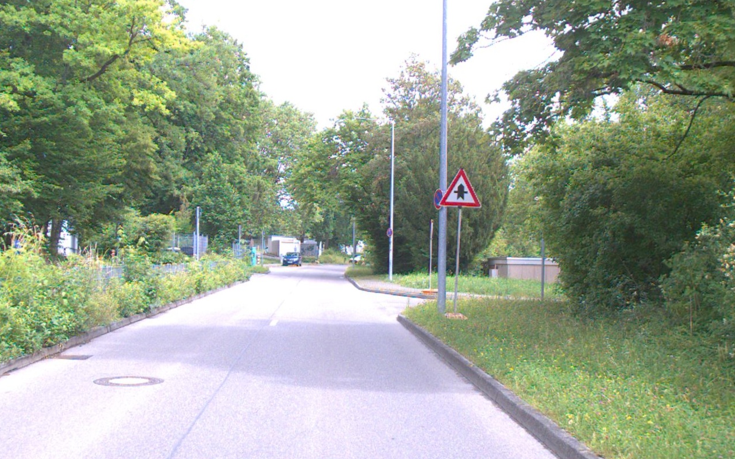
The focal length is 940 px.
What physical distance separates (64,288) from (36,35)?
22.0 meters

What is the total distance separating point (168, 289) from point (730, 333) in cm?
1458

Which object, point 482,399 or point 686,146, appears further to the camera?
point 686,146

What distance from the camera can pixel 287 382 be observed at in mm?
10711

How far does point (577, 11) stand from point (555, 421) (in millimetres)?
5863

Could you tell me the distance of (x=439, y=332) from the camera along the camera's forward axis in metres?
15.9

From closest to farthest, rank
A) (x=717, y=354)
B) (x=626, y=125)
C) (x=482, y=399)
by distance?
(x=482, y=399)
(x=717, y=354)
(x=626, y=125)

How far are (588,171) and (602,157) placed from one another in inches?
18.5

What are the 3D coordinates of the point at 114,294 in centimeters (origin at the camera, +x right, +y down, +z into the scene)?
(-486, 119, 1782)

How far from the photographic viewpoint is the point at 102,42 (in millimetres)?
32557

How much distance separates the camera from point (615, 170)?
1895 centimetres

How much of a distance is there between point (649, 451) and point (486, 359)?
18.1ft

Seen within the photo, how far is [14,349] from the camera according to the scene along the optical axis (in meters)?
11.4

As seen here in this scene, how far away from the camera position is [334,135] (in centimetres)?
6163

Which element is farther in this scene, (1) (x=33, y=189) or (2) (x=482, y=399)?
(1) (x=33, y=189)

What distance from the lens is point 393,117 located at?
5855cm

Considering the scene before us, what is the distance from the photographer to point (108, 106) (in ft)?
128

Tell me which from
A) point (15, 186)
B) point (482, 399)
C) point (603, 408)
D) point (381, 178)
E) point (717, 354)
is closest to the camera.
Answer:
point (603, 408)

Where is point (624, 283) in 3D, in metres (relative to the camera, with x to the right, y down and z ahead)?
(4.81, 0.98, 17.80)

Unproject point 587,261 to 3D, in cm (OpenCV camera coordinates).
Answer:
(463, 64, 1992)

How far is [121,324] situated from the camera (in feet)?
56.0

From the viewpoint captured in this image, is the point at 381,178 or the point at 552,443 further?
the point at 381,178

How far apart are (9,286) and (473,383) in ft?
19.8
